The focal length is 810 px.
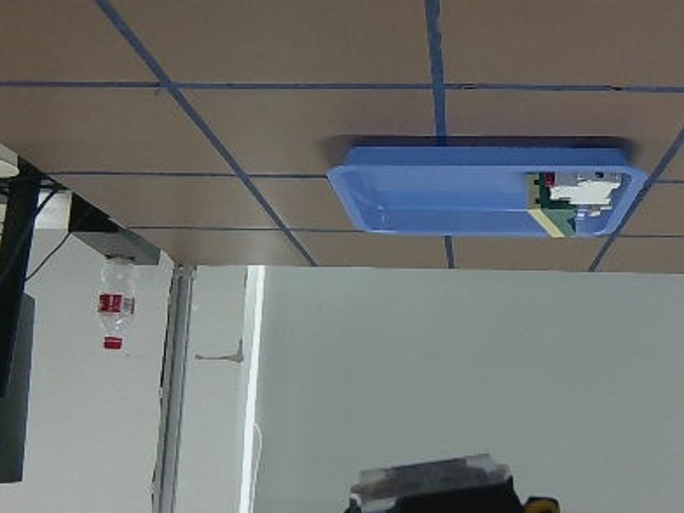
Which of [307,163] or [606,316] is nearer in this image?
[307,163]

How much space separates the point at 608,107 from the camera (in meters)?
0.729

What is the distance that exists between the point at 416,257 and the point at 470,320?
1.260m

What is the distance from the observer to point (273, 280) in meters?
2.679

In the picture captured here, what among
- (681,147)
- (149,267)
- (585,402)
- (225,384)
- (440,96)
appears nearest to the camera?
(440,96)

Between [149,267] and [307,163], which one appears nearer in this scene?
[307,163]

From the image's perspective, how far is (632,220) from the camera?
3.488ft

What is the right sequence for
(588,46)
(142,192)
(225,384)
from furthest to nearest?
(225,384), (142,192), (588,46)

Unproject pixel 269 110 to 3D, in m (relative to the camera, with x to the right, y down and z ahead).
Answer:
(-0.067, -0.137, 0.788)

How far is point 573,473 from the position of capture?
2390mm

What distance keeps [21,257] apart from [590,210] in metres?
0.808

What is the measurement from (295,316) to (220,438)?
44.9cm

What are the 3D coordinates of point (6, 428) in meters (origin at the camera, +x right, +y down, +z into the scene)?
(-0.531, 0.275, 1.337)

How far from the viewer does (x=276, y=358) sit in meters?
2.618

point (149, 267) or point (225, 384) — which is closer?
point (149, 267)

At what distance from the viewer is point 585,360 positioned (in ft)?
8.051

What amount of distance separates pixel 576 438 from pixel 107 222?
5.422ft

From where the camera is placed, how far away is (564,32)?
0.606m

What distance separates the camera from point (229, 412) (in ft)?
8.507

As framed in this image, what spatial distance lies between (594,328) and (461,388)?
17.94 inches

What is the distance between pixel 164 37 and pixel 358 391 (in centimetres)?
198.8

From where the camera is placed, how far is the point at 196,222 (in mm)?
1198

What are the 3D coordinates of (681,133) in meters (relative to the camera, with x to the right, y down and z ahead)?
(0.332, -0.121, 0.774)
